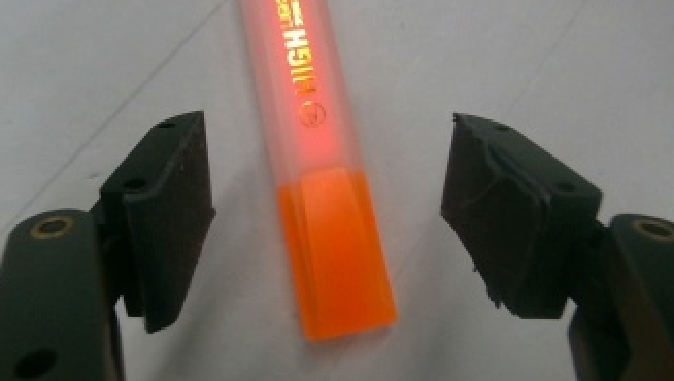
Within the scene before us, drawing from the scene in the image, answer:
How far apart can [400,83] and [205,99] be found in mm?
59

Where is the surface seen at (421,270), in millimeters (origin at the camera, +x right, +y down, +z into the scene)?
(23, 22, 126)

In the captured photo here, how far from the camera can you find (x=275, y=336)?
0.116 m

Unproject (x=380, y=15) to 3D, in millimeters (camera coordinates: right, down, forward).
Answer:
(13, -55, 142)

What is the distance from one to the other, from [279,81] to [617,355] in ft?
0.298

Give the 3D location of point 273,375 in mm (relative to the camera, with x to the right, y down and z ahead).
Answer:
(-17, 48, 114)

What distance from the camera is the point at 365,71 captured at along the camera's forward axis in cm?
13.7

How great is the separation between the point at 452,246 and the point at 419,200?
0.051ft

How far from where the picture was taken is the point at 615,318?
2.80 inches

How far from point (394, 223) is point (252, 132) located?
0.048 metres

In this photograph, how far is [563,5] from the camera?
0.154m

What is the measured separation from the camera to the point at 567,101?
0.145 meters

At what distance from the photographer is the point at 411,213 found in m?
0.129

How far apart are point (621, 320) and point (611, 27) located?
0.409 ft

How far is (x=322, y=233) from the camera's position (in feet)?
0.357

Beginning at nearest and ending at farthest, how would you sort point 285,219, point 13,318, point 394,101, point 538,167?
point 13,318 < point 538,167 < point 285,219 < point 394,101

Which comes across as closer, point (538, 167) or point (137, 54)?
point (538, 167)

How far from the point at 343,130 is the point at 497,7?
7.4 centimetres

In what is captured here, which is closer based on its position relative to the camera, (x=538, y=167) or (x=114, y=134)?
(x=538, y=167)

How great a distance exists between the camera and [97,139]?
0.119 metres

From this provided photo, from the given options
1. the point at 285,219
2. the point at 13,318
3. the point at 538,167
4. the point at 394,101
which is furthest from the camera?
the point at 394,101

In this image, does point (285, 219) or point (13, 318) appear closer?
point (13, 318)

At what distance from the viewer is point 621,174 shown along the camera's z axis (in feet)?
0.467
